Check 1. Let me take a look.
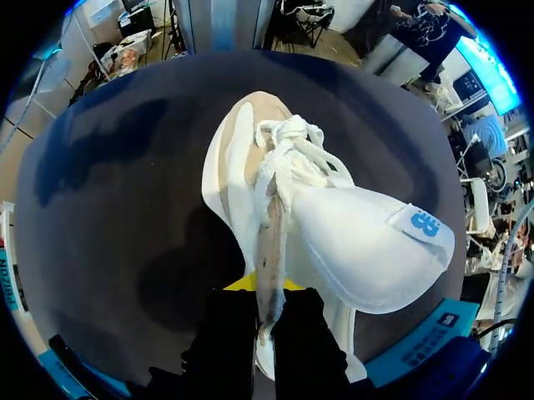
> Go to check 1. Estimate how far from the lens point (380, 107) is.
Around 277 mm
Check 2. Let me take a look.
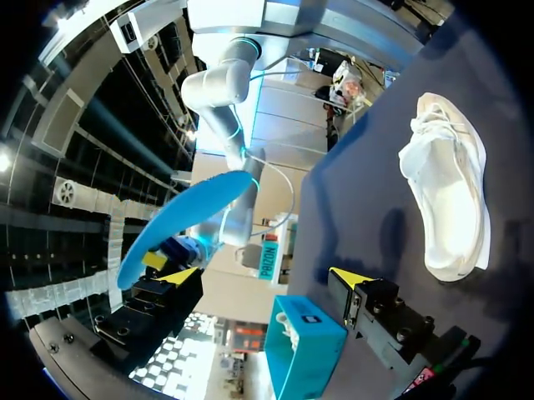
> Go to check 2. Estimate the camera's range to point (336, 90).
Around 1875 mm
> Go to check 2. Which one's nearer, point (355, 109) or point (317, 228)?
Point (317, 228)
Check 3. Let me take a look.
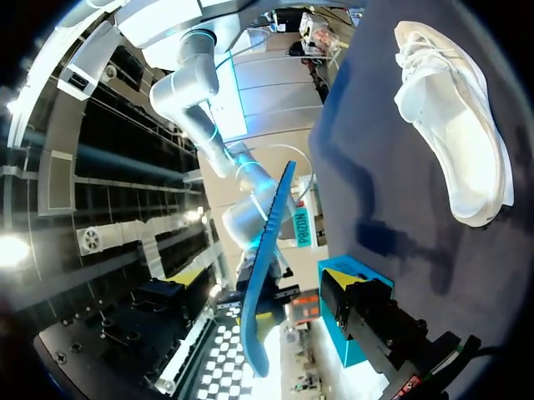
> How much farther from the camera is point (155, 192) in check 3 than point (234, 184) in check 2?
4814 mm
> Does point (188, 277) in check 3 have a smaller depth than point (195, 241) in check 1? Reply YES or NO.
YES
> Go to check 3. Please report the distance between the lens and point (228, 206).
Around 2299 mm
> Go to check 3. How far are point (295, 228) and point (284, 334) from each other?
Around 5590 mm
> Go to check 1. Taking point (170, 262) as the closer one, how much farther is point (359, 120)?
Around 77 mm
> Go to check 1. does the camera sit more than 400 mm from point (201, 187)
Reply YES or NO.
NO
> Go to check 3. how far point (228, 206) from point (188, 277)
Around 2258 mm
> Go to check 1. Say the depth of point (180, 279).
Around 179 mm
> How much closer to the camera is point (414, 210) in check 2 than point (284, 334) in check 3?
4852 mm
